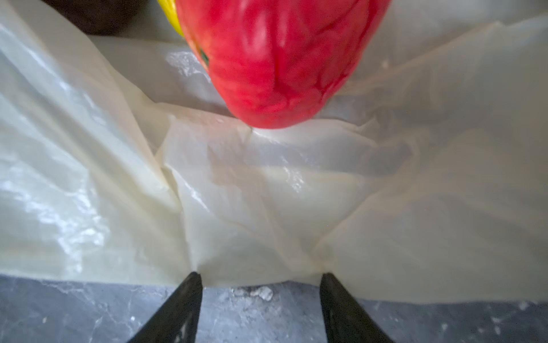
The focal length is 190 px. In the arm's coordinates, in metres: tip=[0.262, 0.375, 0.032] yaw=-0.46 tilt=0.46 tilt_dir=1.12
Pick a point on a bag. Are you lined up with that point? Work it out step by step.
Bag: pixel (398, 213)
Spot straight below the gripper: (260, 264)
Gap right in the picture ≈ 0.081 m
Gap up in the picture ≈ 0.027 m
Picture right, in the arm's axes = (cos(yaw), sin(yaw)) = (cos(-0.46), sin(-0.46)) = (0.896, -0.444)
Picture up, in the arm's axes = (-sin(yaw), cos(yaw)) = (0.444, 0.896)
Move = gap right · picture right + gap up · picture up = 0.081 · (0.896, -0.444) + 0.027 · (0.444, 0.896) = (0.085, -0.012) m
New position = tip + move = (0.262, 0.375) + (0.085, -0.012) = (0.347, 0.363) m
Distance to move = √(0.085² + (-0.012)²) = 0.086 m
Lined up (within 0.02 m)? 0.086 ≥ 0.02, so no
